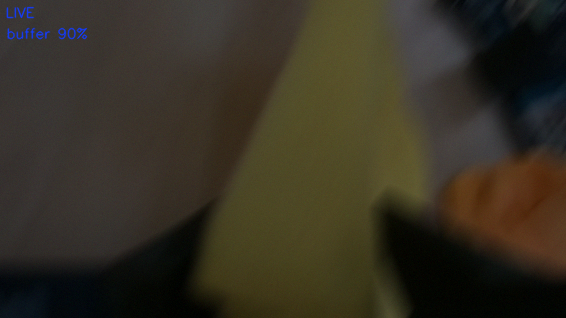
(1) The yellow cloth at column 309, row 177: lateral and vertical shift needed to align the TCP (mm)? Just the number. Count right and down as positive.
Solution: [-3, -21]
